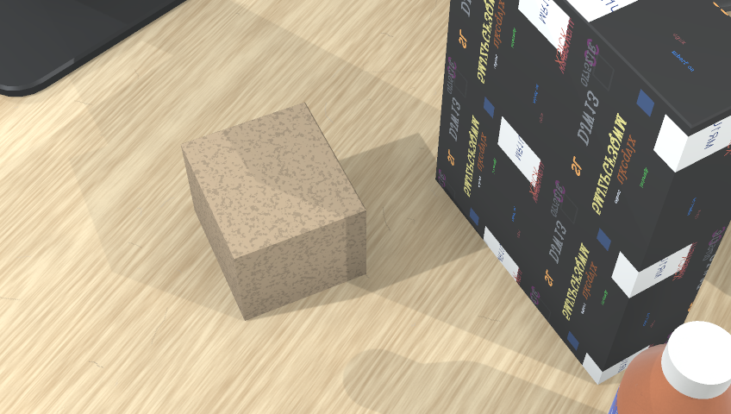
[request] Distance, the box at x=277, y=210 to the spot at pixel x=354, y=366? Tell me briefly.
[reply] I get 0.096 m.
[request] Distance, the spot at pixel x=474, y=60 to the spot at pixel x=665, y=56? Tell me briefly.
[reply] I get 0.135 m.
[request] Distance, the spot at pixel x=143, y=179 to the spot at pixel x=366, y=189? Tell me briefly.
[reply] I get 0.137 m.
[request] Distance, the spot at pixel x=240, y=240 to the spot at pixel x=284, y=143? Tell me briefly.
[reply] I get 0.068 m.
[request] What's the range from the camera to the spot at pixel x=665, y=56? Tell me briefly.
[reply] That's 0.445 m.
